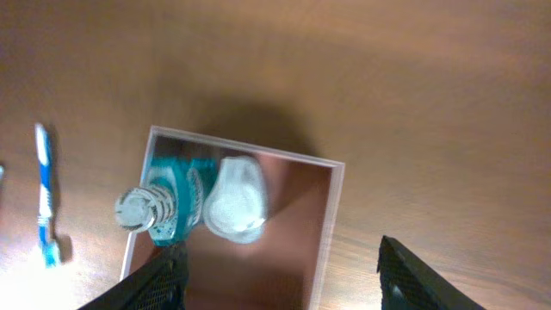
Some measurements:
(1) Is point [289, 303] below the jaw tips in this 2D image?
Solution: Yes.
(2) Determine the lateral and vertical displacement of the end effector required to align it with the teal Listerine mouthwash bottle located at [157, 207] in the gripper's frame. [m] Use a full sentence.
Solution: The gripper should go 0.080 meters to the left and 0.043 meters down.
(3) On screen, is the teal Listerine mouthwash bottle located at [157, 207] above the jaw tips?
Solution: Yes.
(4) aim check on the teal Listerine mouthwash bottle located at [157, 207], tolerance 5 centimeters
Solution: No
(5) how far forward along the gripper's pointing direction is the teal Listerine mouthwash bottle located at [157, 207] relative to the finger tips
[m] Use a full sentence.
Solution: To be level with the teal Listerine mouthwash bottle located at [157, 207], the gripper must still advance 0.088 meters.
